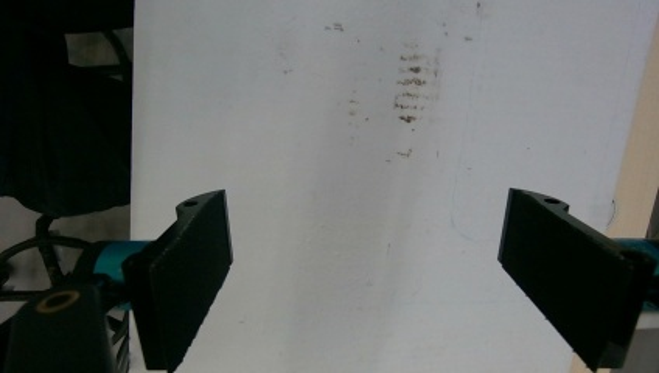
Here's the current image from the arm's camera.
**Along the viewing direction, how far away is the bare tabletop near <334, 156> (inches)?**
11.8 in

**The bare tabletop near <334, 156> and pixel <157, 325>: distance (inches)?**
9.6 in

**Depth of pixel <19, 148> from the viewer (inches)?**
13.1 in

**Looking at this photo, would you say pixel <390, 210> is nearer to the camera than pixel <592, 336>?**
no

